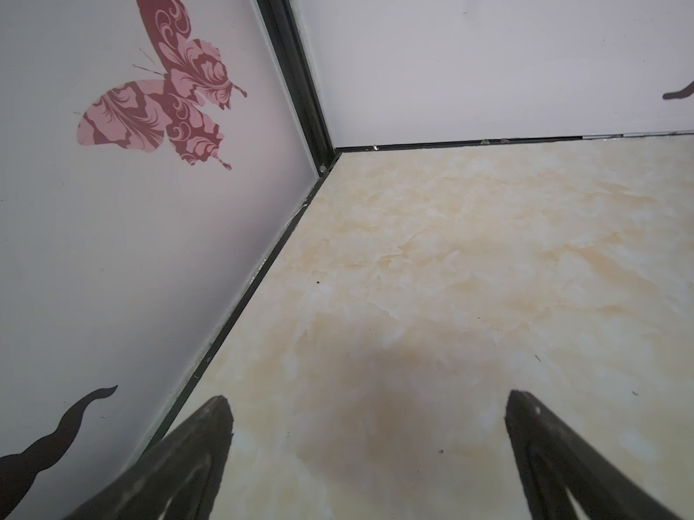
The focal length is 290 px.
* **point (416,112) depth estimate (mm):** 417
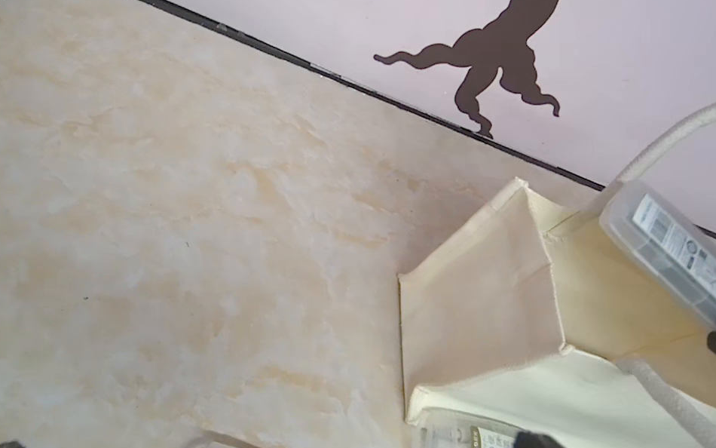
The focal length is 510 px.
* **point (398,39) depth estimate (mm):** 623
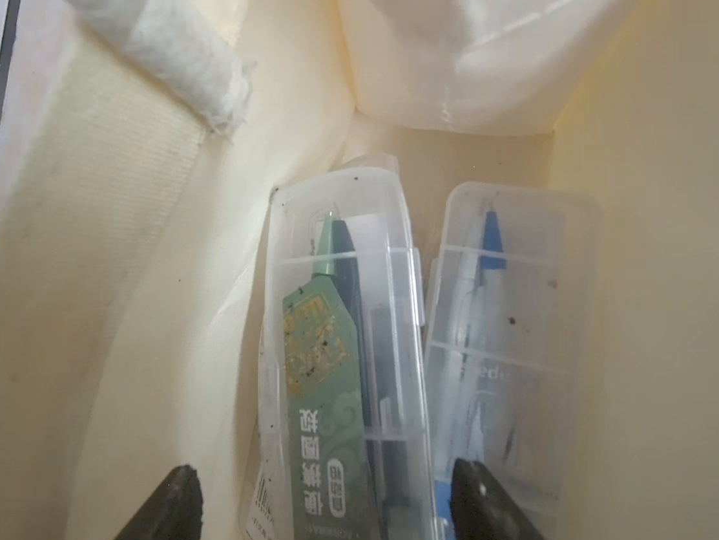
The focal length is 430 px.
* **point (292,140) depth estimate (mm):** 121
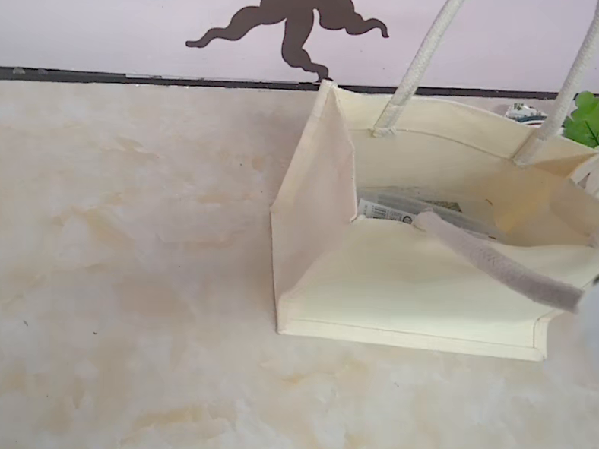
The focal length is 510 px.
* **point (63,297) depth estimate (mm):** 380
